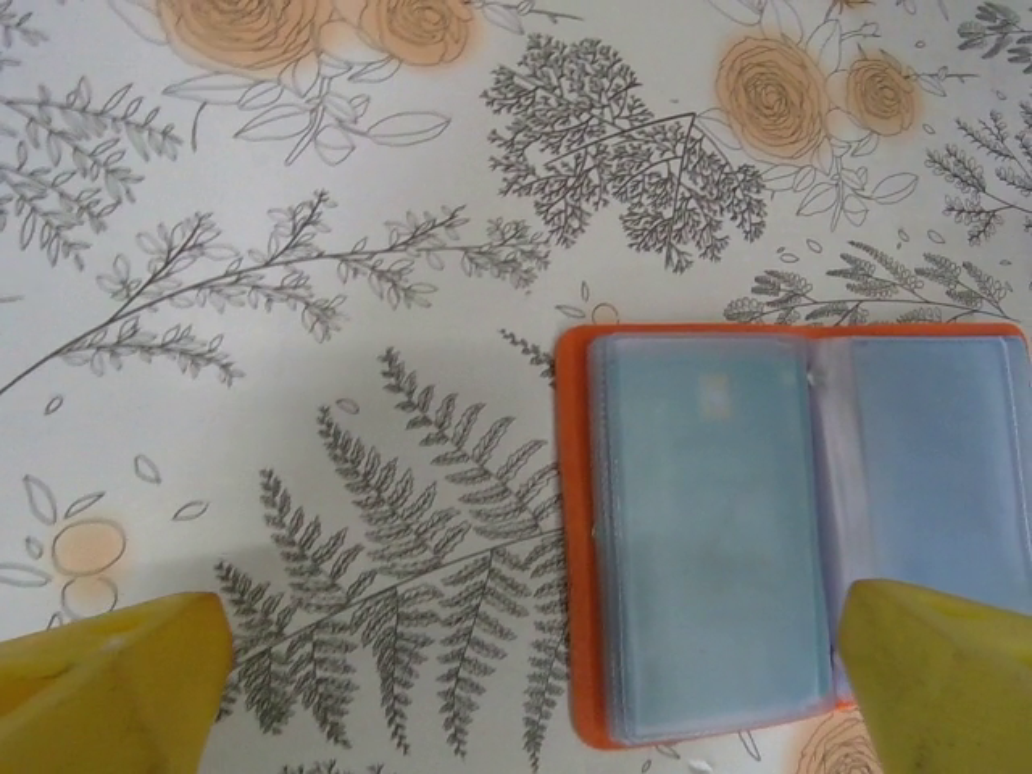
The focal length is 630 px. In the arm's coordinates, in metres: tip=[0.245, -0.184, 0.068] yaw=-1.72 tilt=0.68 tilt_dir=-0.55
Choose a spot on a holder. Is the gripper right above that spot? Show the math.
Holder: pixel (758, 532)
Going straight down, the gripper lands at: (460, 574)
Gap right in the image ~ 0.072 m
Gap up in the image ~ 0.008 m
Image right, in the arm's axes = (cos(yaw), sin(yaw)) = (cos(-1.72), sin(-1.72)) = (-0.149, -0.989)
Image up, in the arm's axes = (-sin(yaw), cos(yaw)) = (0.989, -0.149)
Move = gap right * image right + gap up * image up = 0.072 * (-0.149, -0.989) + 0.008 * (0.989, -0.149) = (-0.003, -0.072) m
New position = tip + move = (0.245, -0.184) + (-0.003, -0.072) = (0.242, -0.256) m
Length of the move = sqrt((-0.003)**2 + (-0.072)**2) = 0.072 m
Lined up (within 0.02 m)? 0.072 >= 0.02, so no
